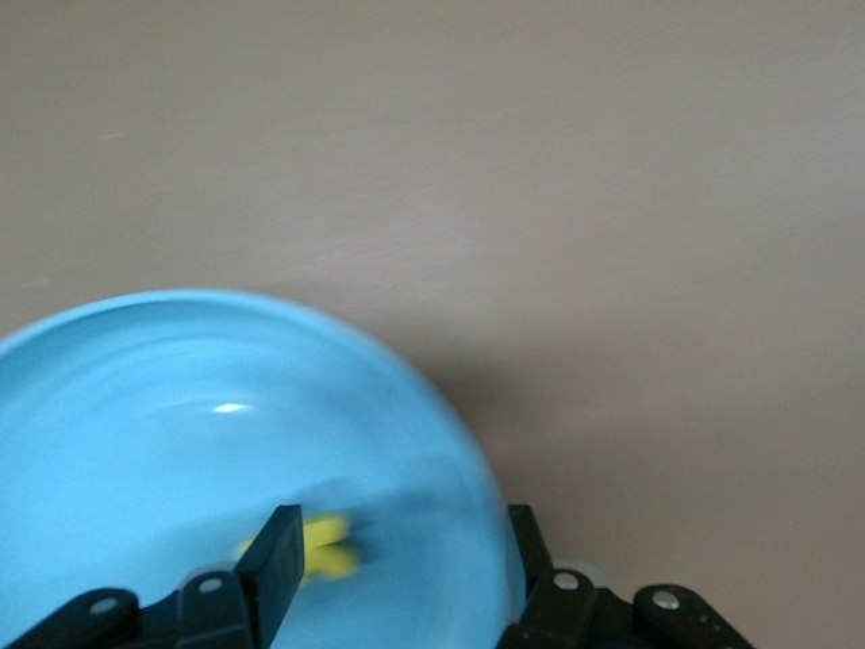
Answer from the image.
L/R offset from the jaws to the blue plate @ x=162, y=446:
84 millimeters to the left
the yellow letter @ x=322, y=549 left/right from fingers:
29 millimeters to the left
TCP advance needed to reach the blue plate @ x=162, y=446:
16 millimeters
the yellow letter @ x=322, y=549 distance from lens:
181 millimeters
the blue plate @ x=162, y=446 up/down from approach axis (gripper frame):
21 millimeters up
